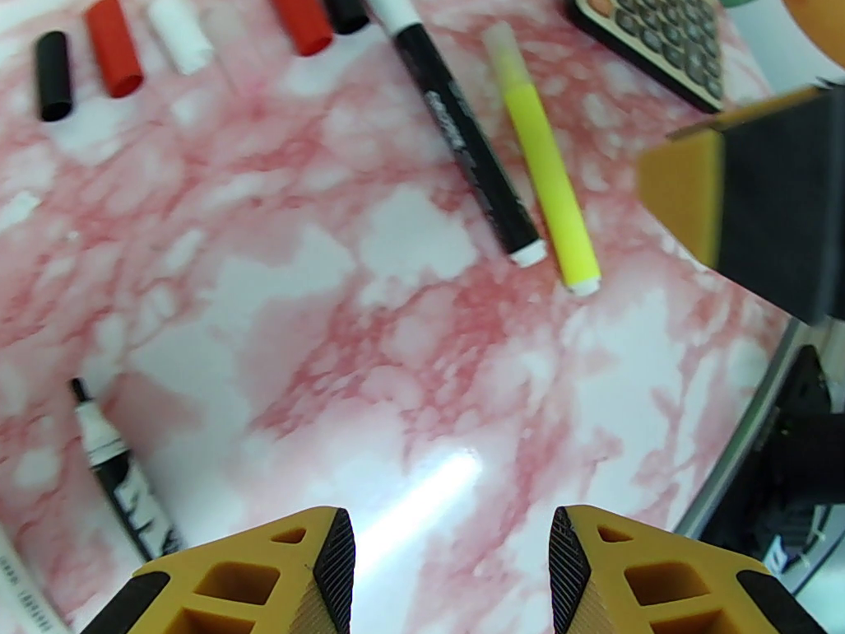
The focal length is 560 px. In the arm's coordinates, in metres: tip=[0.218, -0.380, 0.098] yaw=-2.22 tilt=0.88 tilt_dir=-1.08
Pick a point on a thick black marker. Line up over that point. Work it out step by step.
Thick black marker: at (492, 188)
Going straight down, the gripper lands at: (291, 469)
Error right in the image: about 0.072 m
Error up in the image: about 0.109 m
Image right, in the arm's axes = (cos(yaw), sin(yaw)) = (cos(-2.22), sin(-2.22)) = (-0.605, -0.797)
Image up, in the arm's axes = (-sin(yaw), cos(yaw)) = (0.797, -0.605)
Move = error right * image right + error up * image up = 0.072 * (-0.605, -0.797) + 0.109 * (0.797, -0.605) = (0.043, -0.123) m
Target = tip + move = (0.218, -0.380) + (0.043, -0.123) = (0.261, -0.503) m
Distance to move = sqrt(0.043^2 + (-0.123)^2) = 0.130 m
Lined up before the move (within 0.02 m)? 0.130 >= 0.02, so no
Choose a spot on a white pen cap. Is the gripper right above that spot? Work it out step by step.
White pen cap: at (393, 9)
Going straight down, the gripper lands at: (291, 469)
Error right in the image: about 0.025 m
Error up in the image: about 0.184 m
Image right, in the arm's axes = (cos(yaw), sin(yaw)) = (cos(-2.22), sin(-2.22)) = (-0.605, -0.797)
Image up, in the arm's axes = (-sin(yaw), cos(yaw)) = (0.797, -0.605)
Move = error right * image right + error up * image up = 0.025 * (-0.605, -0.797) + 0.184 * (0.797, -0.605) = (0.132, -0.131) m
Target = tip + move = (0.218, -0.380) + (0.132, -0.131) = (0.350, -0.511) m
Distance to move = sqrt(0.132^2 + (-0.131)^2) = 0.186 m
Lined up (within 0.02 m)? 0.186 >= 0.02, so no
